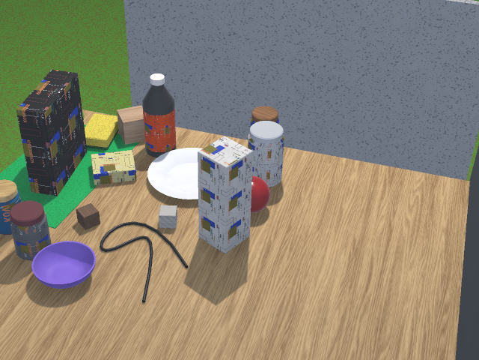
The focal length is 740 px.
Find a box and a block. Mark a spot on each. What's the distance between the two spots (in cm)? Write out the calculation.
Box: pixel (52, 131), depth ≈ 146.4 cm
Block: pixel (87, 216), depth ≈ 143.8 cm
Offset in the image plane ≈ 18.2 cm
Depth offset = 146.4 - 143.8 = 2.6 cm
Total distance = √(offset in the image plane² + depth offset²) = √(18.2² + 2.6²) = 18.4 cm
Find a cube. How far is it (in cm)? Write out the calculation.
Location: (131, 124)
Edge pixels: (129, 107), (132, 142)
Apparent size = √((132 - 129)² + (142 - 107)²) = 35 px
Physical size ≈ 8.1 cm
Depth = focal length × physical size / apparent size = 740 × 8.1 / 35 = 171.3 cm
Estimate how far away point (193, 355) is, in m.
1.212
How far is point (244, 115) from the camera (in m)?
2.070
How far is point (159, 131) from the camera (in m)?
1.612
